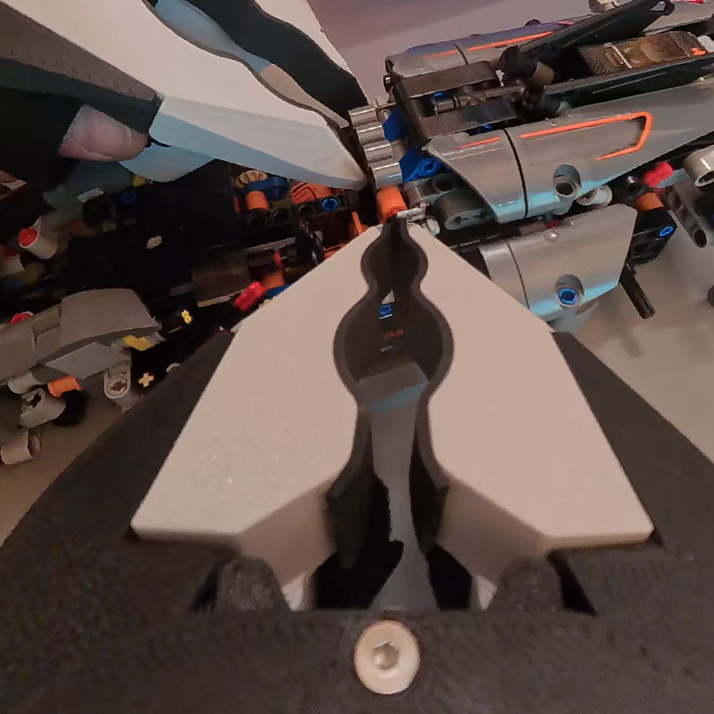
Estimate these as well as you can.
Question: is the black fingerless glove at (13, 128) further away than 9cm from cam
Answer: Yep

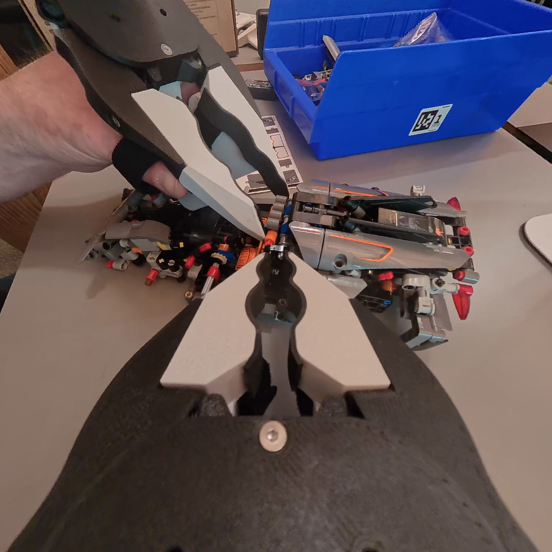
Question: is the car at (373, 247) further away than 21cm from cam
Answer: Nope

